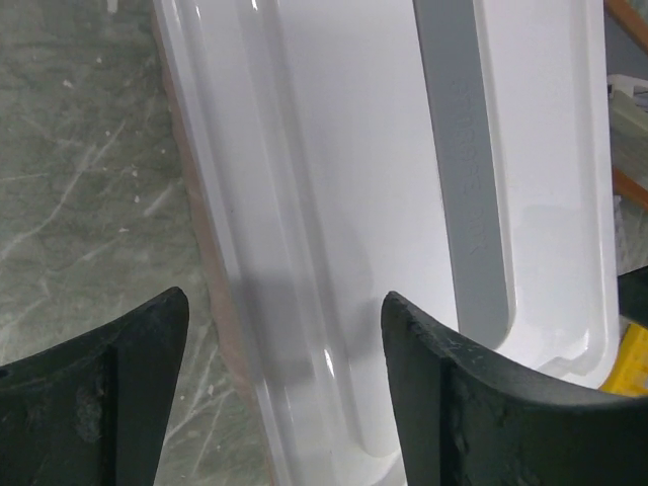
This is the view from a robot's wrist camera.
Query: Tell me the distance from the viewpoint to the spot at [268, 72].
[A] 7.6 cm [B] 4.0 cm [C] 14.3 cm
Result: [C]
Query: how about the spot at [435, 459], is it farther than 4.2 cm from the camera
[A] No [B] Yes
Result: [B]
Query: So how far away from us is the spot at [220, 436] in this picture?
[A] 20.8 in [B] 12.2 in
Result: [B]
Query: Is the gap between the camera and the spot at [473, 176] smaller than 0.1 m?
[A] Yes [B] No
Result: [B]
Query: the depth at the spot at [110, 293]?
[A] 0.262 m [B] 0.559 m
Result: [A]
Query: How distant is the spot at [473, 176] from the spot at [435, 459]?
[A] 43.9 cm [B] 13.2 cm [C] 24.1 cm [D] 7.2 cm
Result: [B]
